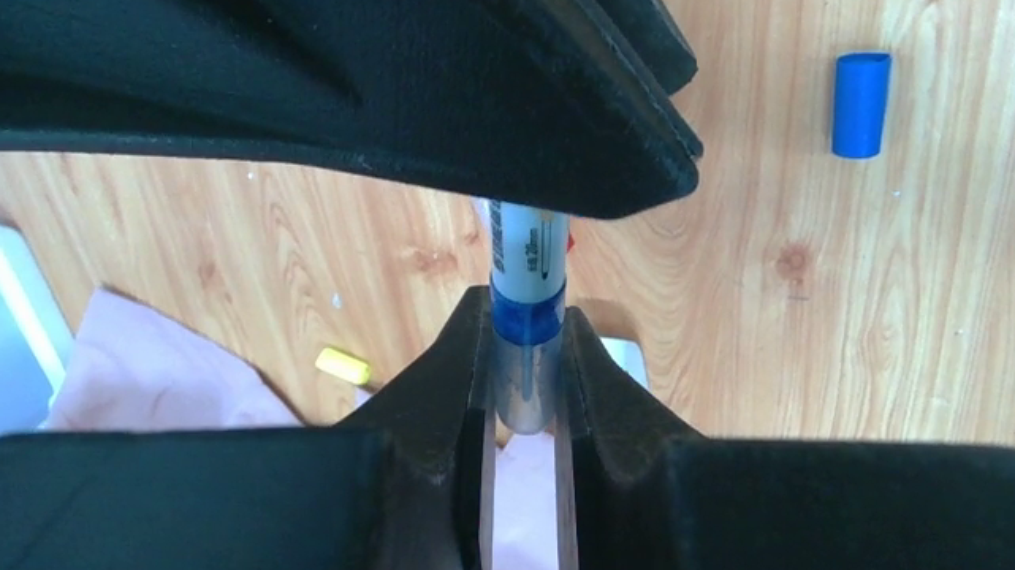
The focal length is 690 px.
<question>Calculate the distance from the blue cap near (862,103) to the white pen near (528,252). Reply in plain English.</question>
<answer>~16.1 cm</answer>
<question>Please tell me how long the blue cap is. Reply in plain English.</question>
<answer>Probably 3.4 cm.</answer>
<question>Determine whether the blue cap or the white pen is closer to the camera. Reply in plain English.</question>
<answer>The white pen sits closer.</answer>
